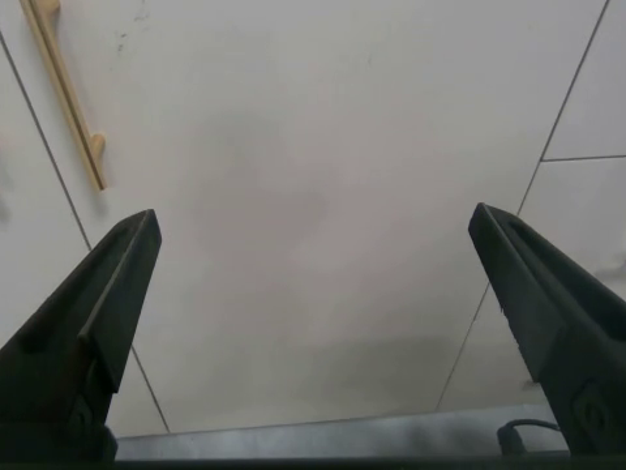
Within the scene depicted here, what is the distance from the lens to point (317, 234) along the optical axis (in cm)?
39.0

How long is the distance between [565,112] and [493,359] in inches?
14.05

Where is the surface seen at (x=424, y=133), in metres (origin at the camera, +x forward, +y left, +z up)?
(0.335, -0.085, 0.078)

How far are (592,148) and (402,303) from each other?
0.225 meters

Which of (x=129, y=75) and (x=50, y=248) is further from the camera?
(x=50, y=248)

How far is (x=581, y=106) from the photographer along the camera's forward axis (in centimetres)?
33.9

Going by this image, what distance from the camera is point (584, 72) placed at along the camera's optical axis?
1.052ft

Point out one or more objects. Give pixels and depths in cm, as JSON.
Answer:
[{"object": "cabinet door", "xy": [300, 144], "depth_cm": 32.7}]

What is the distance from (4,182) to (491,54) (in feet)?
1.224

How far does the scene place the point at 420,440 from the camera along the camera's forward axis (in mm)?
746

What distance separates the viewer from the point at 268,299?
0.442 metres

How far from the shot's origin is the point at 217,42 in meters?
0.271

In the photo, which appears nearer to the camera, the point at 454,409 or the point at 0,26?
the point at 0,26

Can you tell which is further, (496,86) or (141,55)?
(496,86)

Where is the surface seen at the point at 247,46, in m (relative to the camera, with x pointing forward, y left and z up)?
(0.276, 0.043, 0.122)

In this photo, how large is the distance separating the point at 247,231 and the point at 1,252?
220mm

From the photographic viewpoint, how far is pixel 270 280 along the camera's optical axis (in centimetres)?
42.3

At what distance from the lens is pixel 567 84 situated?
325 millimetres
